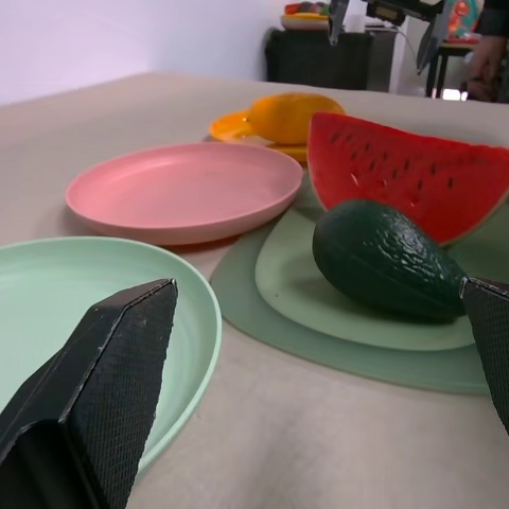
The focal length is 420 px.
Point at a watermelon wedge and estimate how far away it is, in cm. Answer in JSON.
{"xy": [448, 185], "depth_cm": 25.4}
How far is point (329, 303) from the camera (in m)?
0.24
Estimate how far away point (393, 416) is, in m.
0.18
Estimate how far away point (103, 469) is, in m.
0.06
